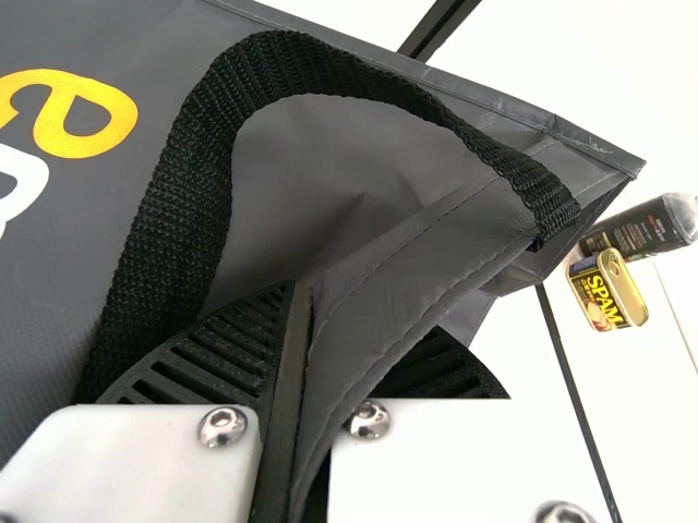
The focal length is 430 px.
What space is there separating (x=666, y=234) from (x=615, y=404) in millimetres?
209

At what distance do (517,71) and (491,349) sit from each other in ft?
1.022

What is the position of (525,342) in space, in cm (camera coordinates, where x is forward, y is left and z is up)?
(46.4, -19.3, -9.6)

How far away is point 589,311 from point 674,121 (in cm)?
36.1

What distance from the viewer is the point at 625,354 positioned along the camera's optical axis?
0.542 meters

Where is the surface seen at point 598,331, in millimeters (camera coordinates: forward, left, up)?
(528, -312, -96)

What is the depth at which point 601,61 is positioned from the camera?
49.5 centimetres

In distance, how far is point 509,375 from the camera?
17.27 inches

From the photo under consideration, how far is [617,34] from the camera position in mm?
454

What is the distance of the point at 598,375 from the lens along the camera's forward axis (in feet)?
1.651

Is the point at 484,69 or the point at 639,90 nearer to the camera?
the point at 484,69

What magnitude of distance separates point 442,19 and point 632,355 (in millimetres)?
478

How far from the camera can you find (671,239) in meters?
0.489

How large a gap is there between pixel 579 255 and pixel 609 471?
258 millimetres

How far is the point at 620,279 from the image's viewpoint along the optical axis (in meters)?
0.506

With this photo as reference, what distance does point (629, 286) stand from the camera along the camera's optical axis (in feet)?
1.682

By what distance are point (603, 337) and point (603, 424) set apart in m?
0.108

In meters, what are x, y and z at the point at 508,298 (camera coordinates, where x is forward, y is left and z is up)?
(0.475, -0.179, -0.048)

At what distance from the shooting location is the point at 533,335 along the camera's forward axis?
1.557 ft
